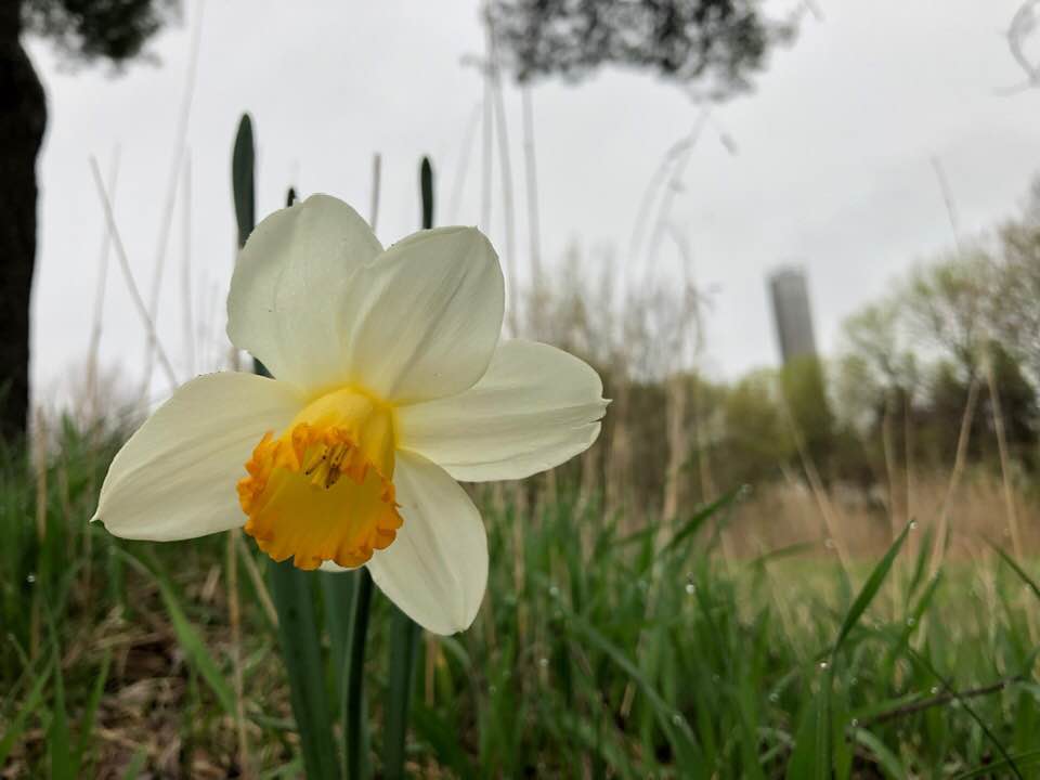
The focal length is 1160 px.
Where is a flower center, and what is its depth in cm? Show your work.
Pixel: (325, 483)
Edges: (284, 559), (371, 397)
Size in pixels = √((371 − 284)² + (559 − 397)²) = 184 px
Actual size ≈ 3.0 cm
Depth = focal length × actual size / size in pixels = 1160 × 3.0 / 184 = 18.9 cm
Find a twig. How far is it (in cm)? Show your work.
Pixel: (129, 275)
Edges: (90, 158), (172, 388)
Size in pixels = √((172 − 90)² + (388 − 158)²) = 244 px
Actual size ≈ 5.9 cm
Depth = focal length × actual size / size in pixels = 1160 × 5.9 / 244 = 28.0 cm
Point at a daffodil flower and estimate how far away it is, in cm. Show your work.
Pixel: (359, 412)
Edges: (103, 490), (580, 360)
Size in pixels = √((580 − 103)² + (490 − 360)²) = 494 px
Actual size ≈ 8.0 cm
Depth = focal length × actual size / size in pixels = 1160 × 8.0 / 494 = 18.8 cm
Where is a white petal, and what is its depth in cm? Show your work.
Pixel: (510, 416)
Edges: (402, 446), (601, 386)
Size in pixels = √((601 − 402)² + (446 − 386)²) = 208 px
Actual size ≈ 3.4 cm
Depth = focal length × actual size / size in pixels = 1160 × 3.4 / 208 = 19.0 cm
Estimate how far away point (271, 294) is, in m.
0.18
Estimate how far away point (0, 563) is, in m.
0.38
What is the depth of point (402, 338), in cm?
18.7
